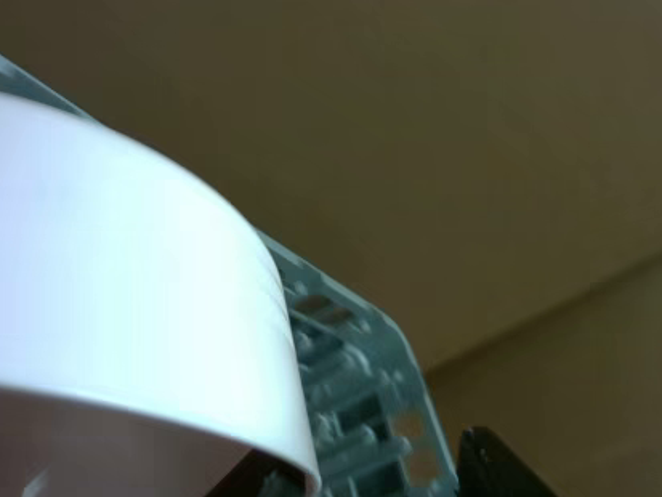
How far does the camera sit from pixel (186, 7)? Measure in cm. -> Roughly 27.1 centimetres.
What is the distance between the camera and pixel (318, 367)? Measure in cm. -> Depth: 39.4 centimetres.
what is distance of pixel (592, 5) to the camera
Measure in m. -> Around 0.314 metres.
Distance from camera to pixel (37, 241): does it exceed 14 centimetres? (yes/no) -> No
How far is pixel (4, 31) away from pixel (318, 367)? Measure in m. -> That's roughly 0.275 metres.
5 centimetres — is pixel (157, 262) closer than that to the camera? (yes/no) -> No
